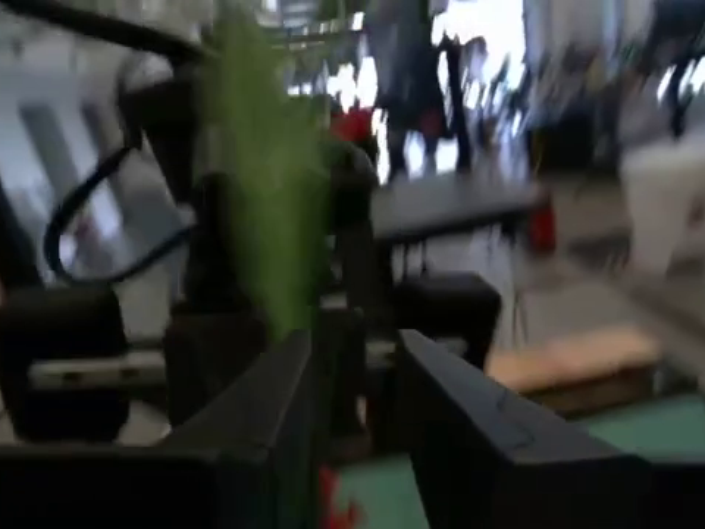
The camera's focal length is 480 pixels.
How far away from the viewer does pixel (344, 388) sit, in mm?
Roughly 171 mm.
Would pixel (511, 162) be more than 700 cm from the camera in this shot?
No.
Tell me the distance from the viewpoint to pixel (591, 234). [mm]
Roughly 3410 mm.
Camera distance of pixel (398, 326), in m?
Roughly 0.196 m.
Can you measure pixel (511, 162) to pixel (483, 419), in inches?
Roughly 191.1 in.
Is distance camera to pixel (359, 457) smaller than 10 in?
No.
